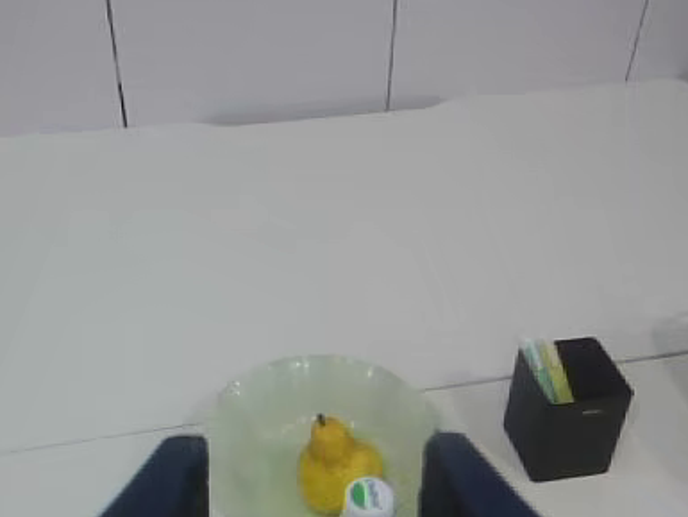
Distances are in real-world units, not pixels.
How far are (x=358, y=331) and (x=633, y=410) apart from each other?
0.285 metres

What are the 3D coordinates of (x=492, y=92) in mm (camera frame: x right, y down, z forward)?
(232, -261, 1400)

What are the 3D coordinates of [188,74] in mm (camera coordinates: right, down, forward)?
(-225, -266, 1263)

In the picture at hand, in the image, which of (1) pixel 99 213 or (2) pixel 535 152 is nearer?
(1) pixel 99 213

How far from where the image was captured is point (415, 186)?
1.185 m

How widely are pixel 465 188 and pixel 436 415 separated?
46.4 centimetres

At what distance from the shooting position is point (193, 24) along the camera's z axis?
1.218 meters

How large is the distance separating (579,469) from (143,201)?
2.095 ft

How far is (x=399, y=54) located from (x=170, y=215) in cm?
44.5

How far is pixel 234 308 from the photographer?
3.200ft

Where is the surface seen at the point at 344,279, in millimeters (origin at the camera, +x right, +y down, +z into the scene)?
(0, 25, 1022)

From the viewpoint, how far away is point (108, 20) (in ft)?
3.889

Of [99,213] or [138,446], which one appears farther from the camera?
[99,213]

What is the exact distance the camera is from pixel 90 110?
1.259 meters

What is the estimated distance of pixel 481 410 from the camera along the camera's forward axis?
86.5 centimetres

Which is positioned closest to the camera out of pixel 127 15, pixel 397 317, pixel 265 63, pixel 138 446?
pixel 138 446

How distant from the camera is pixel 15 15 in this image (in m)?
1.151

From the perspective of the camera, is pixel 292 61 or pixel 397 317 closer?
pixel 397 317

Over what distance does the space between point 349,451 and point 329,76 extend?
0.732 meters

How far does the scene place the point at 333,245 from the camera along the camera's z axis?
1.075 metres

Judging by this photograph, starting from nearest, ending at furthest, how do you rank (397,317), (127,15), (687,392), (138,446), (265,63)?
(138,446) < (687,392) < (397,317) < (127,15) < (265,63)

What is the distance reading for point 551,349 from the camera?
79.0cm

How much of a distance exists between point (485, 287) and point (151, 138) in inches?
21.52
